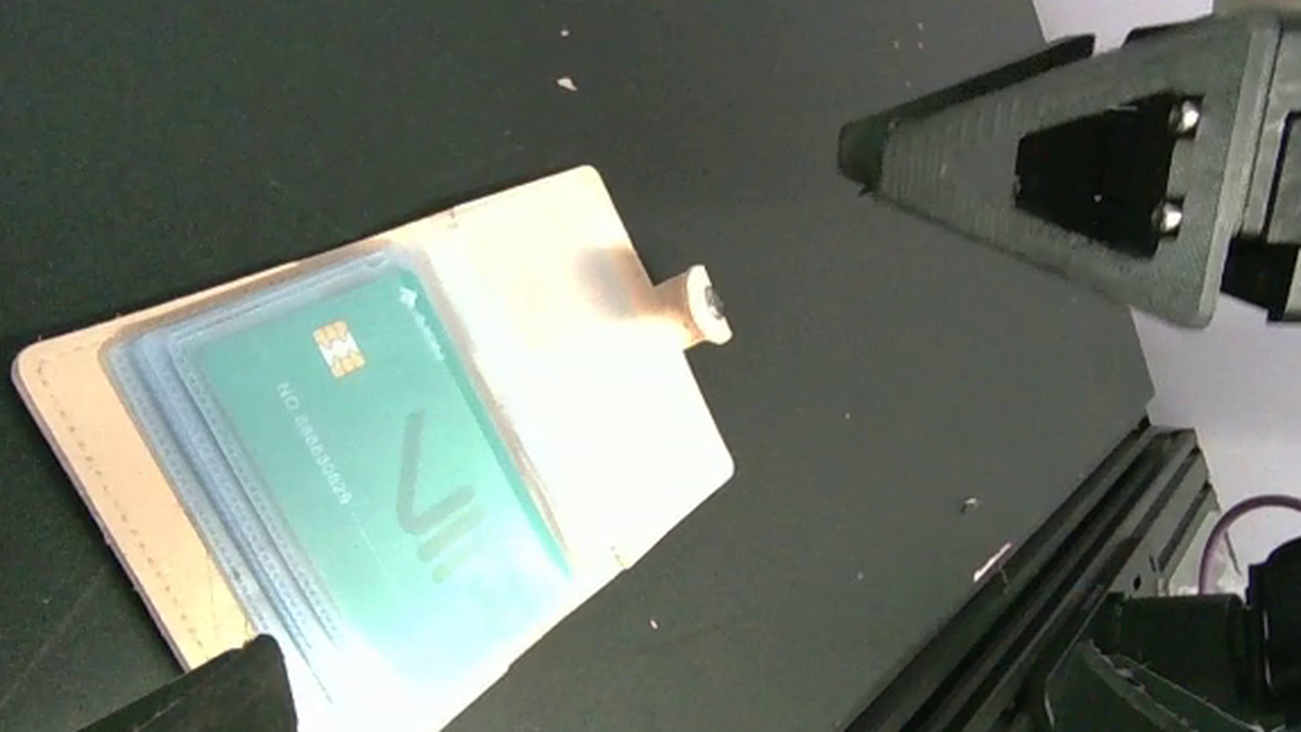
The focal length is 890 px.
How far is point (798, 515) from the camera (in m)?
0.305
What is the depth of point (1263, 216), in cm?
18.7
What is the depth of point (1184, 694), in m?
0.079
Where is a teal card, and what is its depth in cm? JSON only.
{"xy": [347, 409], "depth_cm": 18.6}
